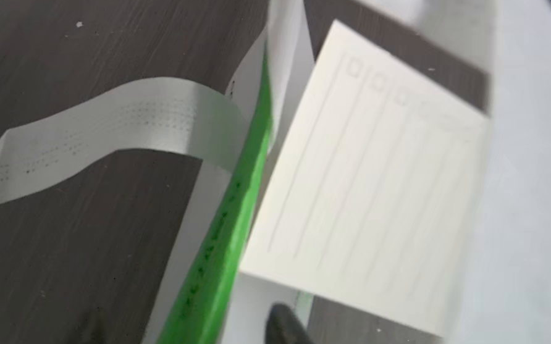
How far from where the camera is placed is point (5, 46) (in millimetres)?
388

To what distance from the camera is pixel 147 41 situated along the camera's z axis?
42.2 cm

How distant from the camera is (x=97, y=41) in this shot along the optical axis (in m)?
0.41

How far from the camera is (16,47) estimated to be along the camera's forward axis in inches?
15.39

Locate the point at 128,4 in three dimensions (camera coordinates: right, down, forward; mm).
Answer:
(-167, -179, 432)

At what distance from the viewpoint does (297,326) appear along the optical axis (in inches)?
3.69

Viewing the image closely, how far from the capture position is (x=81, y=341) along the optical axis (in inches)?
3.13

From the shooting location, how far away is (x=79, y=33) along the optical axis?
0.41 metres

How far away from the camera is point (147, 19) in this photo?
431 mm

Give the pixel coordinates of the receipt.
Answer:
[364,182]
